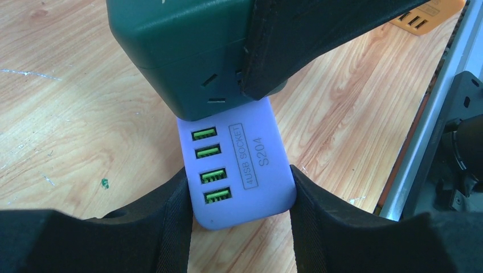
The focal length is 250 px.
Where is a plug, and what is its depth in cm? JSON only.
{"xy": [237, 167], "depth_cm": 11.5}
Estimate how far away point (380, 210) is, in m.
0.189
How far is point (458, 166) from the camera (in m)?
0.207
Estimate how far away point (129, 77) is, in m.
0.159
